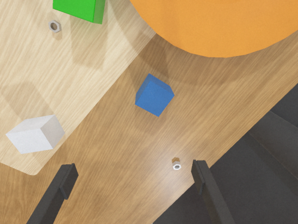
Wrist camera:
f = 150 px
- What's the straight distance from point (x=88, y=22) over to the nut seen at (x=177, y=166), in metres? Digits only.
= 0.237
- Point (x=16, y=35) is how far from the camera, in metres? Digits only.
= 0.151
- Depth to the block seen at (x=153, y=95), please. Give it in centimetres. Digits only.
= 15.6
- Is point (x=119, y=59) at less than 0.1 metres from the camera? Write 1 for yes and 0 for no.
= 0
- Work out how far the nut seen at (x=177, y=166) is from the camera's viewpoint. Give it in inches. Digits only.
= 9.9
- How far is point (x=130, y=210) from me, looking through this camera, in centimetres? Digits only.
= 31.4
